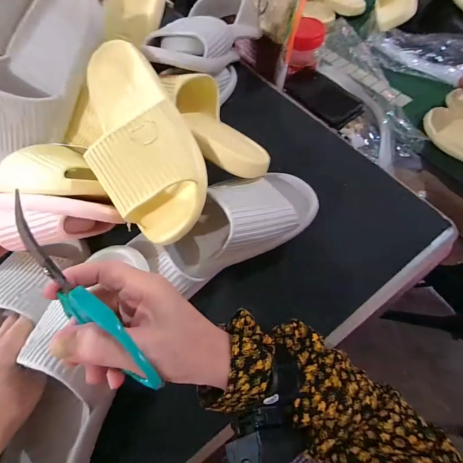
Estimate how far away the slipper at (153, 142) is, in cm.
30.0
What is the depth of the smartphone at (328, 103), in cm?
54.9
